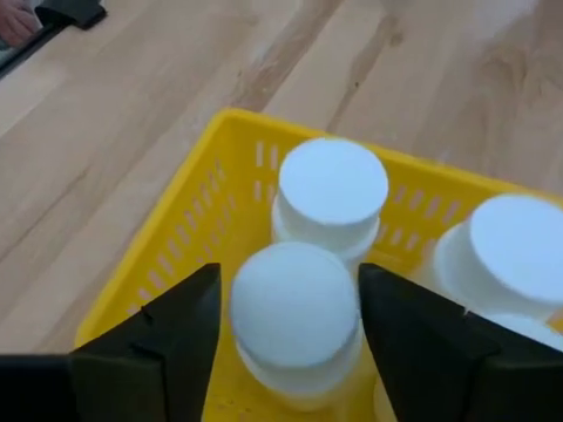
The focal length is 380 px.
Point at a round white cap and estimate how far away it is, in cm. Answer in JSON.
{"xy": [294, 306], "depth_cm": 10.0}
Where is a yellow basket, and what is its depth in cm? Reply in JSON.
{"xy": [207, 226], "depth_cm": 17.1}
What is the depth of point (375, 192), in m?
0.122
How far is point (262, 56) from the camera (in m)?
0.272
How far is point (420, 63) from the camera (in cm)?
26.0
